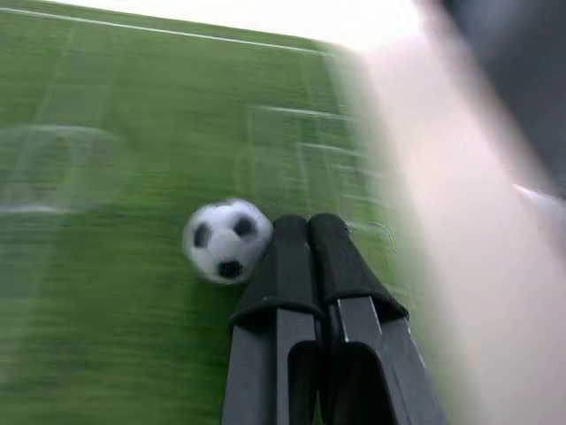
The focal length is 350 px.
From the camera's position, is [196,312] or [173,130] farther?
[173,130]

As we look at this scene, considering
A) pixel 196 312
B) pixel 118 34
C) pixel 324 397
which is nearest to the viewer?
pixel 324 397

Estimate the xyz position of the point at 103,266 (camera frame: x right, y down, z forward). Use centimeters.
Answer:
(-5.4, 1.6, 10.4)

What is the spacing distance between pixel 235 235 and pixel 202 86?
92 millimetres

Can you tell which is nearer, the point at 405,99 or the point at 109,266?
the point at 109,266

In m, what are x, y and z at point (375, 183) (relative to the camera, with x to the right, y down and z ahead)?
(0.036, -0.012, 0.135)

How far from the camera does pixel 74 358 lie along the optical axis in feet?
0.298

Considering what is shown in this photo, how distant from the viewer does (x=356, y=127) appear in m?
0.152

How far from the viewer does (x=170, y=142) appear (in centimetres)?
13.5

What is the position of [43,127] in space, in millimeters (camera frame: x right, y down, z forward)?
(-90, -33, 131)

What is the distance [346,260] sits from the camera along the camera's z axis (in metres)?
0.075

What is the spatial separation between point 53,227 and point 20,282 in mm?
19

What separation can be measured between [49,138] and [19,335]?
7.3cm

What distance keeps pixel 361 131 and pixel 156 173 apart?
0.086 metres

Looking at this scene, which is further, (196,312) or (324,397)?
(196,312)

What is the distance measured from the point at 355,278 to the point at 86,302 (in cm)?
7.7

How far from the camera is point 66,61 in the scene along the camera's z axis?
0.495 feet

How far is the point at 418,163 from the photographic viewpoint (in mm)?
148

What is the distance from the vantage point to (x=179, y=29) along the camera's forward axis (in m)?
0.175

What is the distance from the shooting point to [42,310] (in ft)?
0.316

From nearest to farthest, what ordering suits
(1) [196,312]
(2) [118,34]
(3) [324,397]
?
(3) [324,397] < (1) [196,312] < (2) [118,34]

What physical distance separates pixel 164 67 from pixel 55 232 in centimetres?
8.9

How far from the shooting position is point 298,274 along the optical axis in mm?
70
